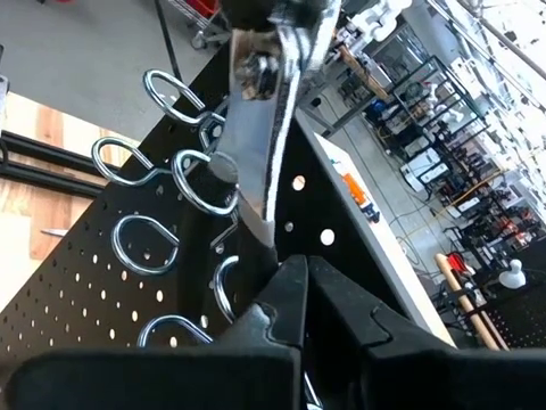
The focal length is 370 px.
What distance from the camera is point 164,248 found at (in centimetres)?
19.4

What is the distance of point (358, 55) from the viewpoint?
3082 millimetres

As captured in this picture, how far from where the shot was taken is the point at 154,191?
20.1 centimetres

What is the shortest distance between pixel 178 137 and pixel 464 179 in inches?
199.41

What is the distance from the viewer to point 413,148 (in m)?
4.855

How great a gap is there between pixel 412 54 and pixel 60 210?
498.9 centimetres

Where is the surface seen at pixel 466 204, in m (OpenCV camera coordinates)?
(2.401, -0.006, 4.549)

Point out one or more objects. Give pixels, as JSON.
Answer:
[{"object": "rings", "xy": [150, 246]}, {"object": "wrench", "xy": [267, 125]}]

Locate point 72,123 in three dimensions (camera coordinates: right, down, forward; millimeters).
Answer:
(-363, -147, 656)

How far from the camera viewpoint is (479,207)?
447.8 centimetres

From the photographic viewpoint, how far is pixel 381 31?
291.7 centimetres

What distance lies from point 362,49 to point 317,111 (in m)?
0.706

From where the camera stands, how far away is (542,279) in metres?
1.972

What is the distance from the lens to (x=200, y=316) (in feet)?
0.552

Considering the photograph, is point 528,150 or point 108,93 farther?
point 528,150

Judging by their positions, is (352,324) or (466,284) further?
(466,284)

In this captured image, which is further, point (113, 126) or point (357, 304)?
point (113, 126)

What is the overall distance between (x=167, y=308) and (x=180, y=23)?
3677mm
